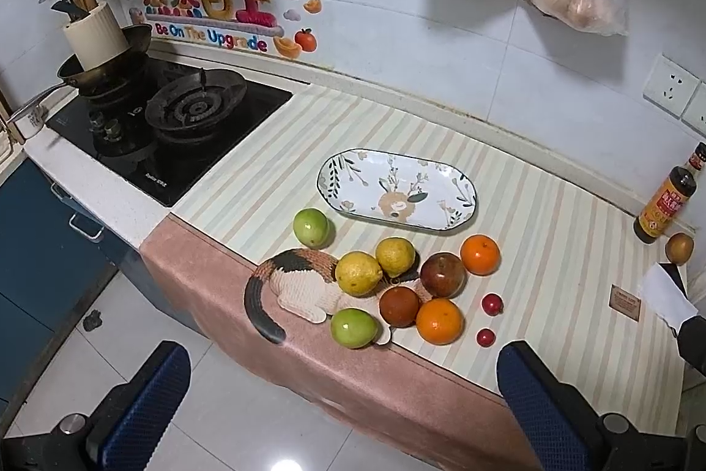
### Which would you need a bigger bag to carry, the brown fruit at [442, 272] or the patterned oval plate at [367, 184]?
the patterned oval plate

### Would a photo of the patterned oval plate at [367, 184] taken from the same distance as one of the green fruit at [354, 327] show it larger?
yes

